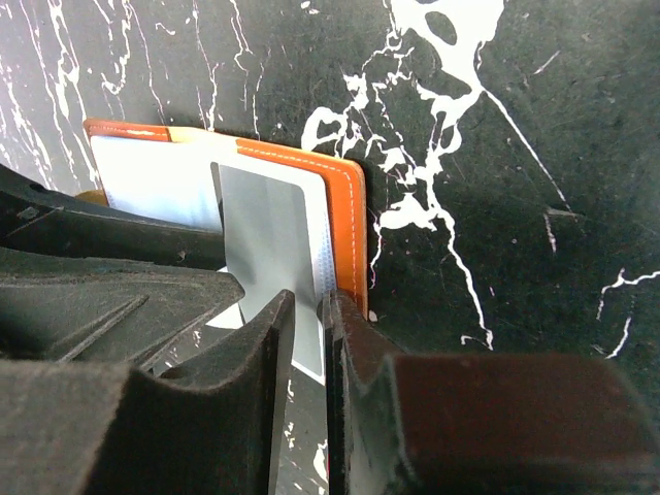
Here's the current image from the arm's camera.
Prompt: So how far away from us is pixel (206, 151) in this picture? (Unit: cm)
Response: 16.0 centimetres

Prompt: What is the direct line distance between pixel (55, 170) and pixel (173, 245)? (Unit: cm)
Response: 21.8 centimetres

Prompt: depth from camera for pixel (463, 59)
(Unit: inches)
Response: 3.7 inches

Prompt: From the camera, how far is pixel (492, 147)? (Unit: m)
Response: 0.097 metres

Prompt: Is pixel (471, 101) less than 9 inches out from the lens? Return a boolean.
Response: true

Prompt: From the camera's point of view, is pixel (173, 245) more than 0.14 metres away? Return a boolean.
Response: true

